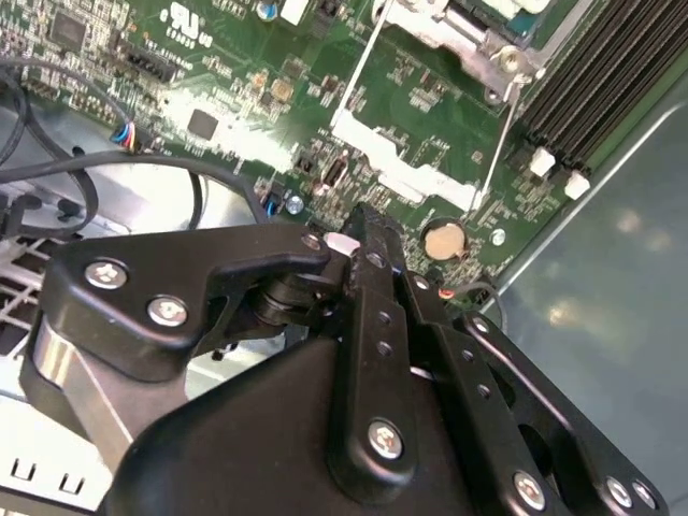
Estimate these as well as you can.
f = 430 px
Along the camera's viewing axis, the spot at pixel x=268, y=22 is 16.3 cm out.
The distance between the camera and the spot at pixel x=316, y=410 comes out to 6.9 cm.
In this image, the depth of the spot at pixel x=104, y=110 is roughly 17.9 cm.
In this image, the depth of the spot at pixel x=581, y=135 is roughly 18.3 cm.
